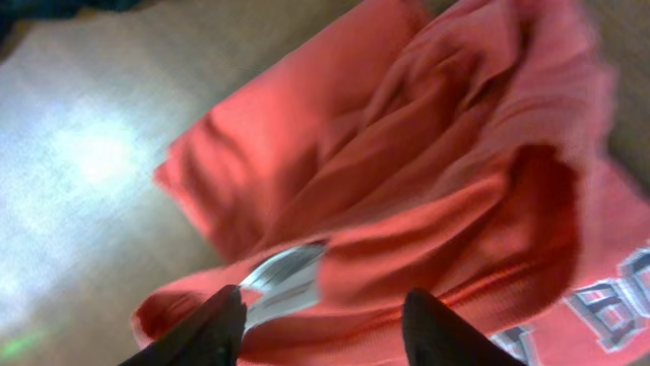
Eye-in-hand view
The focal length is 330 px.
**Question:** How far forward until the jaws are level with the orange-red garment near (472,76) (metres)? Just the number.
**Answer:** 0.099

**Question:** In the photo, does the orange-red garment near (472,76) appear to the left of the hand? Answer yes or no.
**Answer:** No.

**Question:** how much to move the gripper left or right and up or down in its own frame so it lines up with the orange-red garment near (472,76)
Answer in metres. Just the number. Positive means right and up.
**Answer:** (0.075, 0.051)

